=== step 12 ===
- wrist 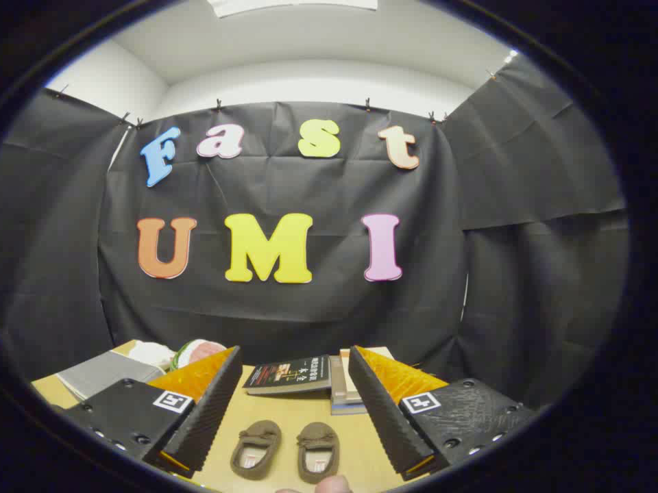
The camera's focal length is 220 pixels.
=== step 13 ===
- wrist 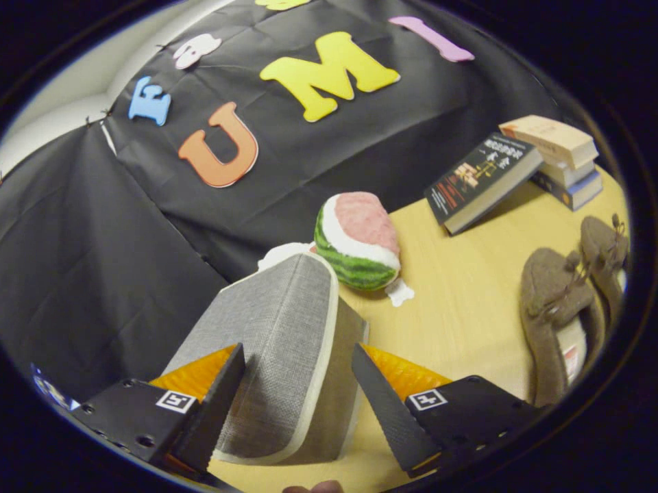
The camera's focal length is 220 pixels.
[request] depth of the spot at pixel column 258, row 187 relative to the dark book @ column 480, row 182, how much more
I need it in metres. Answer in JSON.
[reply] {"result_m": 0.40}
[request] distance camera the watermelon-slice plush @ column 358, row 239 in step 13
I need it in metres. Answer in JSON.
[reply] {"result_m": 0.34}
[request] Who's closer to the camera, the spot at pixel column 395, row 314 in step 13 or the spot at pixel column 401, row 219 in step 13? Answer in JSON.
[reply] {"result": "spot at pixel column 395, row 314 in step 13"}
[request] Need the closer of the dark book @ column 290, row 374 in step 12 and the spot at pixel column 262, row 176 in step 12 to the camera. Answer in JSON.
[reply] {"result": "dark book @ column 290, row 374 in step 12"}
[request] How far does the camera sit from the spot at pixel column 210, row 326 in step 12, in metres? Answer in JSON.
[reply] {"result_m": 0.77}
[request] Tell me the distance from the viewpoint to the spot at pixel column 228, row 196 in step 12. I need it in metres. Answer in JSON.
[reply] {"result_m": 0.85}
